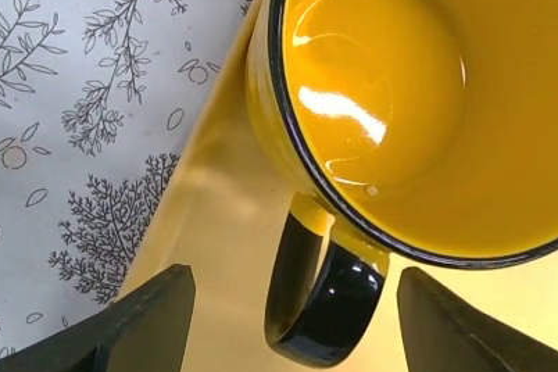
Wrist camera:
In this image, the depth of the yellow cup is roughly 173 millimeters.
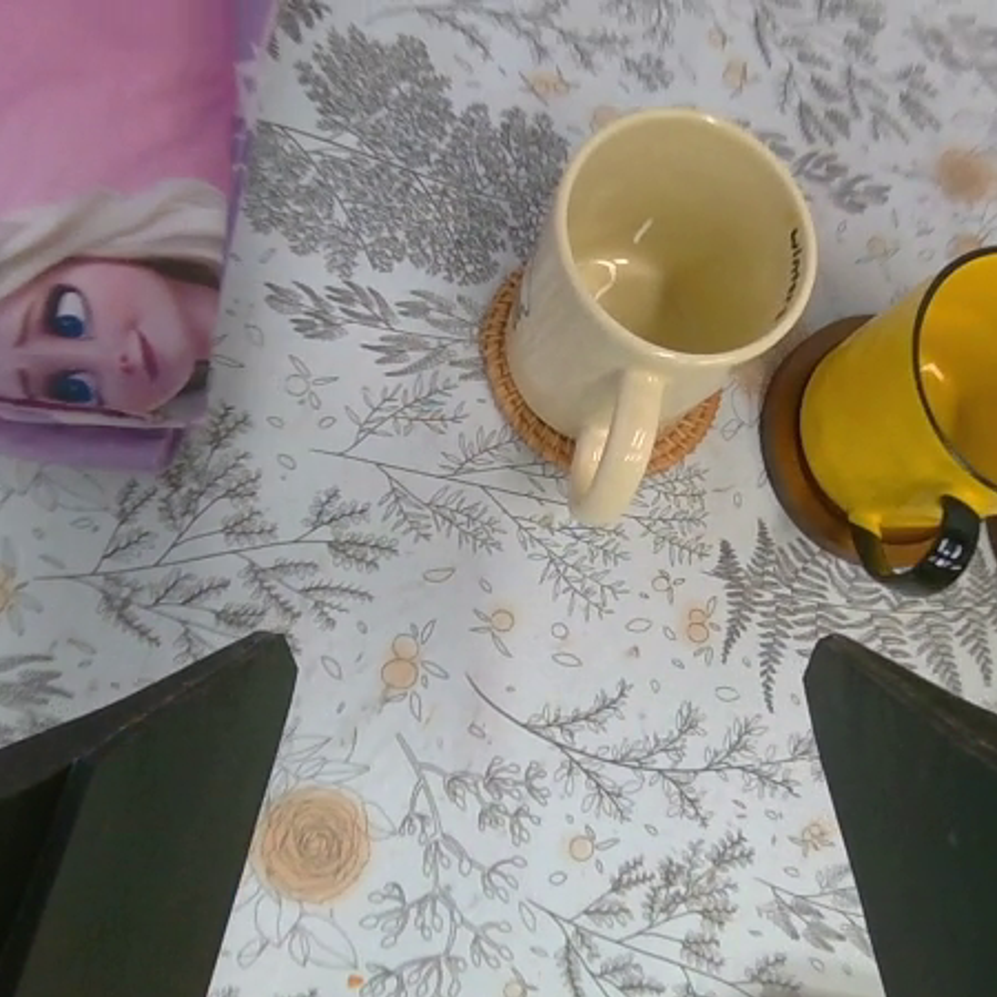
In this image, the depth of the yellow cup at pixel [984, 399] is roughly 351 millimeters.
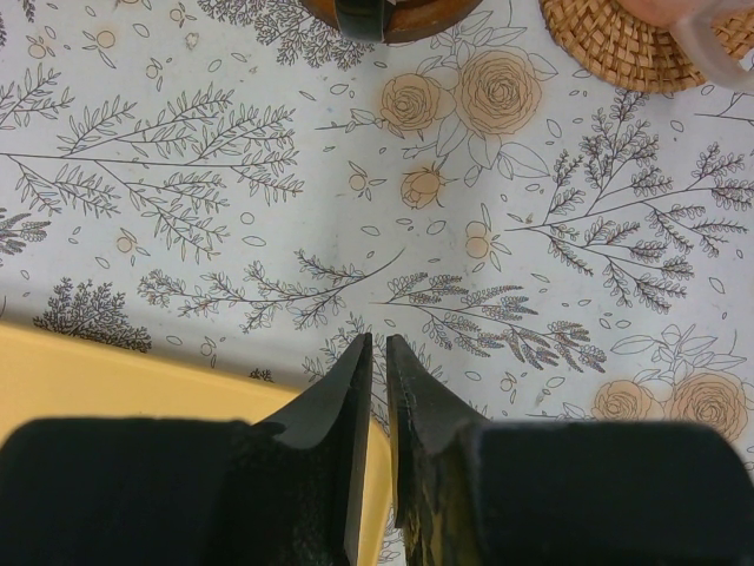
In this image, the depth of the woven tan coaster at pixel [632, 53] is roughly 204 millimeters.
